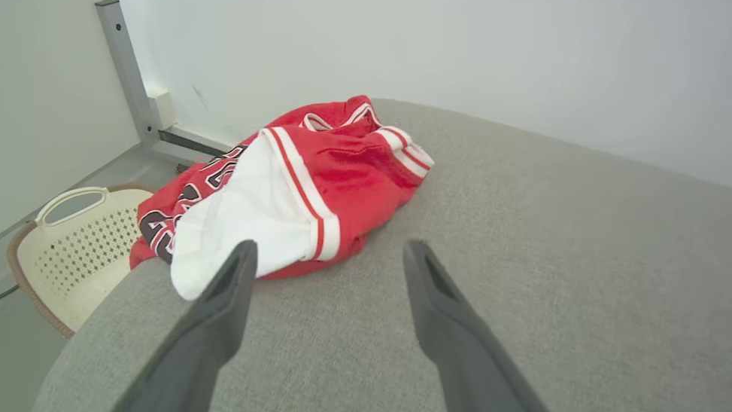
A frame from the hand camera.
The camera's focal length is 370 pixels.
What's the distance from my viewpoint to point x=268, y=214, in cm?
Somewhere near 23.3 centimeters.
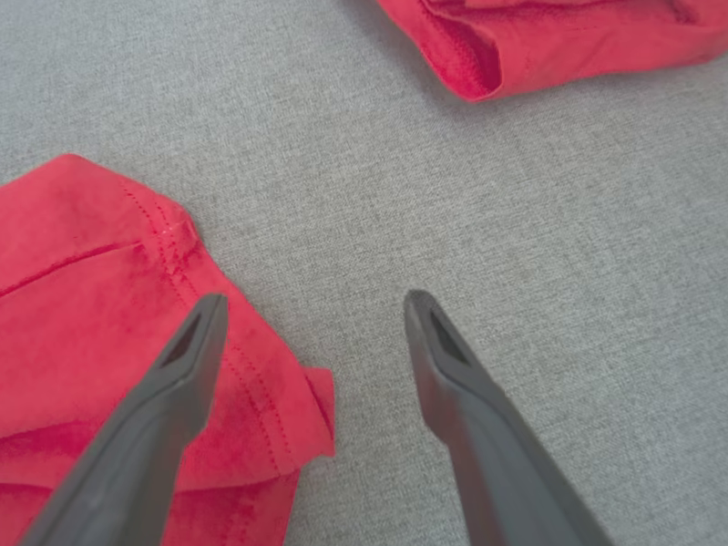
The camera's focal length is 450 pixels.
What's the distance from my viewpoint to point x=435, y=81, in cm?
Somewhere near 19.5 centimeters.
